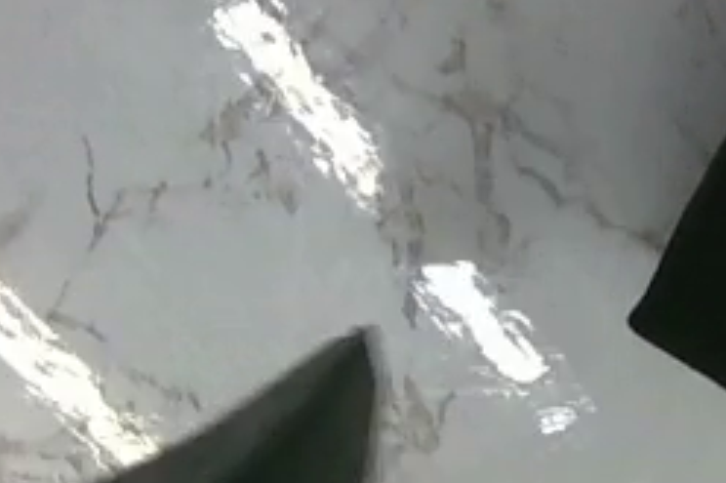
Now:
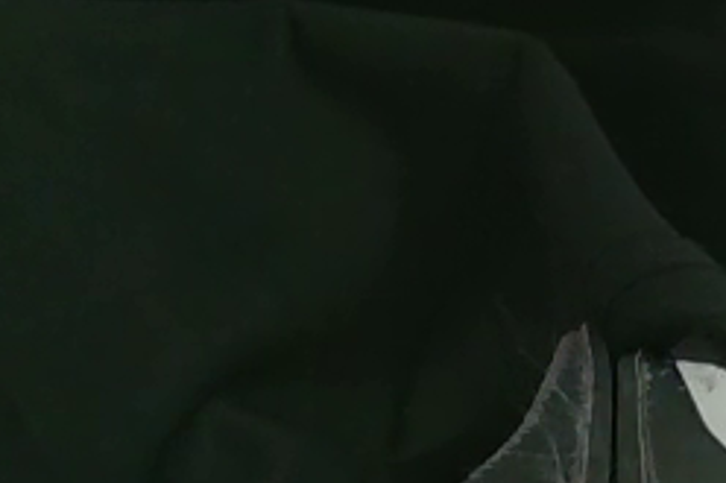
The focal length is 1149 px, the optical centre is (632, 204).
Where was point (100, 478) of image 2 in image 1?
out of view
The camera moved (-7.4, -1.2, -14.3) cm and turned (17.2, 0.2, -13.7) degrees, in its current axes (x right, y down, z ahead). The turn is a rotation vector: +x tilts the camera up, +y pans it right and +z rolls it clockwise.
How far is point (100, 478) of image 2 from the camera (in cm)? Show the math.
Match in image 1: out of view, so can't triangulate
Estimated depth ~ 30.9 cm
